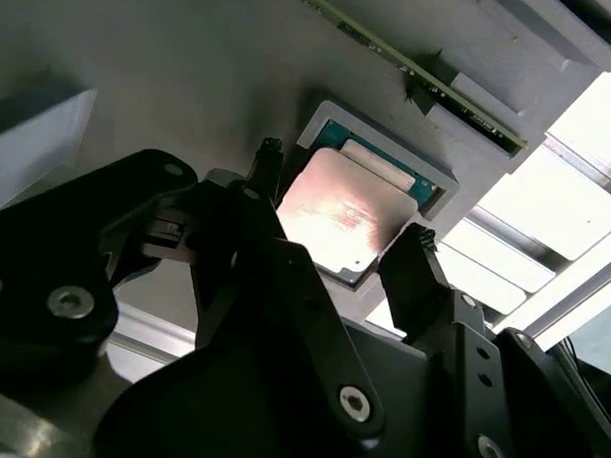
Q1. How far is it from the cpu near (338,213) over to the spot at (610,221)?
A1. 4.7 inches

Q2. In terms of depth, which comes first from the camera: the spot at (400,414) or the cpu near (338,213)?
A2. the spot at (400,414)

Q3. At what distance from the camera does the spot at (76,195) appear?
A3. 3.3 inches

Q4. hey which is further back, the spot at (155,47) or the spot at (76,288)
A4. the spot at (155,47)

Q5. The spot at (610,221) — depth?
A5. 6.7 inches

